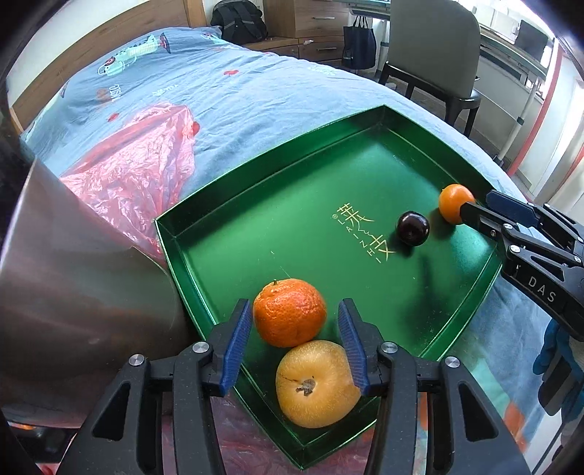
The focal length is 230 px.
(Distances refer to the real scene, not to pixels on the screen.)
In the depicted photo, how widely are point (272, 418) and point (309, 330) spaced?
0.072m

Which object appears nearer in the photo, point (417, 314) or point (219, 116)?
point (417, 314)

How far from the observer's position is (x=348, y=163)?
224mm

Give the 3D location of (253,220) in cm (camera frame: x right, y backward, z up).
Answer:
(-3.6, -19.9, 2.4)

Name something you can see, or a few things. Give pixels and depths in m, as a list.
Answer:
- yellow pear [316,384]: 0.101 m
- orange [453,208]: 0.164 m
- red plastic bag [139,161]: 0.250 m
- bumpy mandarin [289,317]: 0.117 m
- green tray [277,205]: 0.204 m

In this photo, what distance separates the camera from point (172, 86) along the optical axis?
1.452ft

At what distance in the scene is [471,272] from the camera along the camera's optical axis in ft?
0.523

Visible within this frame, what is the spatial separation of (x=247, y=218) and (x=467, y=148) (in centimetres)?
32.4

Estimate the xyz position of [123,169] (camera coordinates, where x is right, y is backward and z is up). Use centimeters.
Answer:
(-24.8, -24.5, 11.3)

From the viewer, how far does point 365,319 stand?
153mm

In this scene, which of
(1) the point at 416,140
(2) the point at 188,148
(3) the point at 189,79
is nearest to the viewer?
(1) the point at 416,140

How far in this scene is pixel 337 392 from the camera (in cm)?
9.6

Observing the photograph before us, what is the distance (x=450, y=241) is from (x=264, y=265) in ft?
0.572

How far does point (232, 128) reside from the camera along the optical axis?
26.7cm

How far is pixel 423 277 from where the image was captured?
0.163 meters

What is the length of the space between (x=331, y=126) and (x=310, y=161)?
0.048m

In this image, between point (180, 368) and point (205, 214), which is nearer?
point (180, 368)

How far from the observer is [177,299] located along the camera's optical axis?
13.5 centimetres
